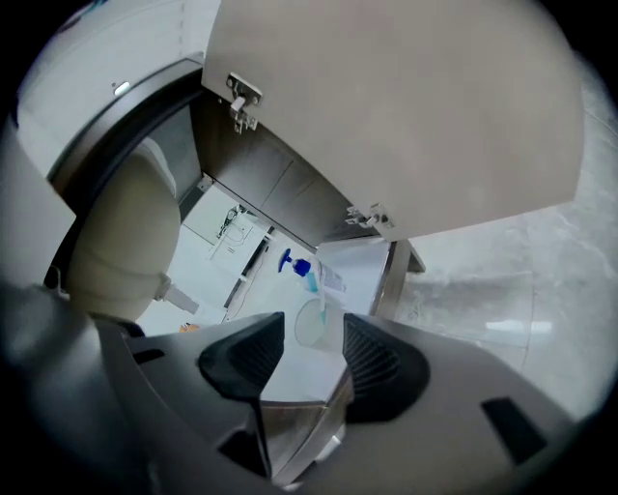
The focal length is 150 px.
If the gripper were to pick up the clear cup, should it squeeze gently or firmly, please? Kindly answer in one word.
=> Gently
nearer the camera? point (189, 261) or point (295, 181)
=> Point (295, 181)
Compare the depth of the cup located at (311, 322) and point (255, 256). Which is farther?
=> Point (255, 256)
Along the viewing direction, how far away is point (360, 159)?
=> 17.5 cm
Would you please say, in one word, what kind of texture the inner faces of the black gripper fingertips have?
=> Ridged
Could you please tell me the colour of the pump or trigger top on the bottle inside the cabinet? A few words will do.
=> Dark blue
